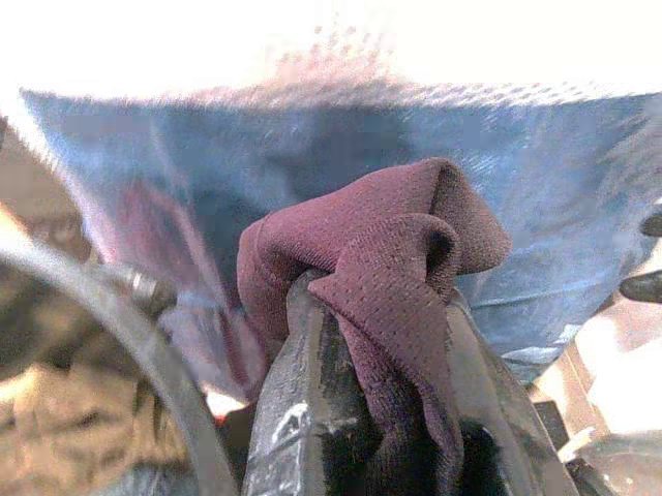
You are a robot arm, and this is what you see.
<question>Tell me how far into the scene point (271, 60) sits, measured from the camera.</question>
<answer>roughly 0.180 meters</answer>
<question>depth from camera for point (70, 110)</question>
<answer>roughly 0.208 meters</answer>
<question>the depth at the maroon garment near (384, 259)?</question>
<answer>roughly 0.065 meters</answer>
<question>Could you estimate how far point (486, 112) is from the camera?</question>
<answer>roughly 0.223 meters</answer>
